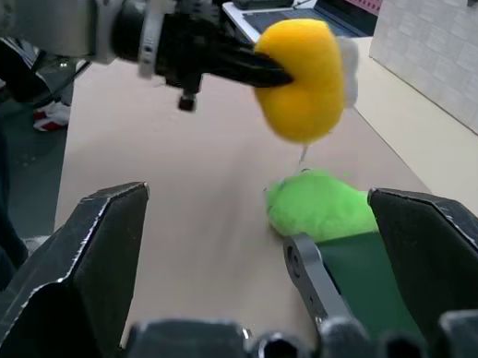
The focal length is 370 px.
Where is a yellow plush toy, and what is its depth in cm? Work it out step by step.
Location: (302, 109)
Endpoints: (299, 19), (299, 143)
Apparent span = 143 - 19 = 124 px
Physical span ~ 9.2 cm
Distance from the camera = focal length * physical span / apparent span = 370 * 9.2 / 124 = 27.5 cm
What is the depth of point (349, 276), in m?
0.242
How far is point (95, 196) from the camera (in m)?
0.080
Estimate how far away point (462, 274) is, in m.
0.066
